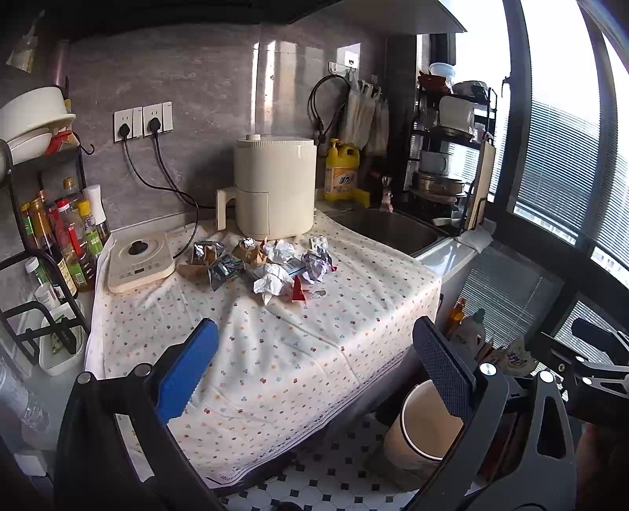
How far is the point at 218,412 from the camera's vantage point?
9.56 inches

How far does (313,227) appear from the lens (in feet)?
2.31

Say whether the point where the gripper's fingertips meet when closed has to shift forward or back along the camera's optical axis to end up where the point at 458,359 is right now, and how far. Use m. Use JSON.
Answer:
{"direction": "back", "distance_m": 0.059}

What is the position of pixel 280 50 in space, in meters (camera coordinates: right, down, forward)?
(-0.109, -0.661, 0.587)

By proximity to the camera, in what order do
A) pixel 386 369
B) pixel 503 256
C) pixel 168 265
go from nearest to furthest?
pixel 168 265 → pixel 386 369 → pixel 503 256

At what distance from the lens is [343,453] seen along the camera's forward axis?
2.759 ft

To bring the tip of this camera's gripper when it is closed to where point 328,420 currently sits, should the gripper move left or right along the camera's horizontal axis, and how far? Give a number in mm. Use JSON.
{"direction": "right", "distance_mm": 34}

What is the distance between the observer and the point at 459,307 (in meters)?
0.93

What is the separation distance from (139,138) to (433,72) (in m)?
1.07

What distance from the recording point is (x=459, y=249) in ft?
2.16

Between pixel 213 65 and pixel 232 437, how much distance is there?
869 millimetres

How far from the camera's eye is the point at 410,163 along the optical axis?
2.997 feet

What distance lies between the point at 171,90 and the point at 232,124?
0.756 feet

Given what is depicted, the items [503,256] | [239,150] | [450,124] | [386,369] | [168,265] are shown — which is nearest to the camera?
[168,265]

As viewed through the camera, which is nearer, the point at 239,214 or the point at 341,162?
the point at 239,214

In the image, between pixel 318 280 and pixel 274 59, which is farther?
pixel 274 59

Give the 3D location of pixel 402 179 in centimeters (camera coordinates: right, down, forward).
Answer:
(37.5, -30.8, 94.5)

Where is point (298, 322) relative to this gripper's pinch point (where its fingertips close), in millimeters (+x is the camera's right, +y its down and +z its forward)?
(-25, 81, 257)

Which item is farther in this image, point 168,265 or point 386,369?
point 386,369

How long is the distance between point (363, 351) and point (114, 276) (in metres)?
0.54

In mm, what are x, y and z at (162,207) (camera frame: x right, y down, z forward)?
(-456, -133, 619)

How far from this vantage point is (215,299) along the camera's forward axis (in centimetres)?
41.9

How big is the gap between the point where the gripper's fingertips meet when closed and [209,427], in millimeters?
266

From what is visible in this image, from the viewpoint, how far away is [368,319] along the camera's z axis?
0.40m

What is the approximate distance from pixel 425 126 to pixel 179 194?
2.946 ft

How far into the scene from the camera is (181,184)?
2.057 feet

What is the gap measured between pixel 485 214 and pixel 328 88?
786 mm
